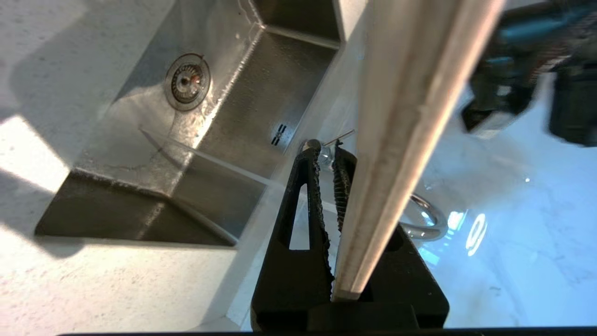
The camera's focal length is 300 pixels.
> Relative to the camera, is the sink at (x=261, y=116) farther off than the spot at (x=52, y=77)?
yes
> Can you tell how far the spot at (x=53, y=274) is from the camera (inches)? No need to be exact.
Approximately 10 in.
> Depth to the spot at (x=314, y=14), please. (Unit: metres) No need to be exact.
It's about 0.60 m away.
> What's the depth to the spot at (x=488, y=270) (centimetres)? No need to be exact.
Looks like 58 cm.
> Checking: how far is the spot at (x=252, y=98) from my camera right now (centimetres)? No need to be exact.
66 cm or so.
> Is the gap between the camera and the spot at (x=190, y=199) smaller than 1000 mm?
yes
